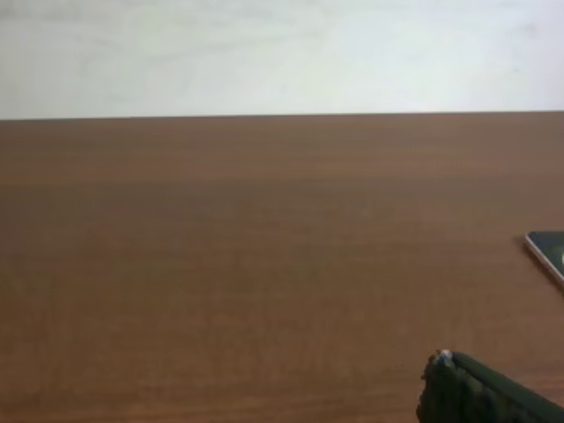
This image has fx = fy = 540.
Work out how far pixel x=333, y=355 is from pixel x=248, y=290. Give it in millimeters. 74 millimeters
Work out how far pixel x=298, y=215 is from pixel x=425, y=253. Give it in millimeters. 101 millimeters
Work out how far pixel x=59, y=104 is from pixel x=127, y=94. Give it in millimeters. 79 millimeters
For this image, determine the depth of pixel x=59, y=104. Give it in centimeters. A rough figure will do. 58 centimeters
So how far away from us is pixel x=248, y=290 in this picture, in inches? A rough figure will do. 15 inches
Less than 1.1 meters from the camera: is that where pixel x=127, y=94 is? Yes
